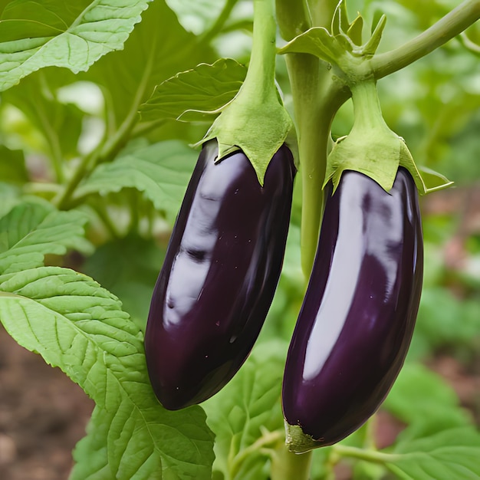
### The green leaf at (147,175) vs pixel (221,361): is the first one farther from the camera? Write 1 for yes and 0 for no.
1

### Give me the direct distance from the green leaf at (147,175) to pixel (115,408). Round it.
Best guess: 21 cm.

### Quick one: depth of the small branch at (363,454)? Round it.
About 75 cm from the camera.

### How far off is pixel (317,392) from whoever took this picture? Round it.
About 50 cm from the camera.

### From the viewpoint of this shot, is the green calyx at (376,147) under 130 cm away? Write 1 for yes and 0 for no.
1

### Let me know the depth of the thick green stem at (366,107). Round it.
It's roughly 53 cm from the lens.

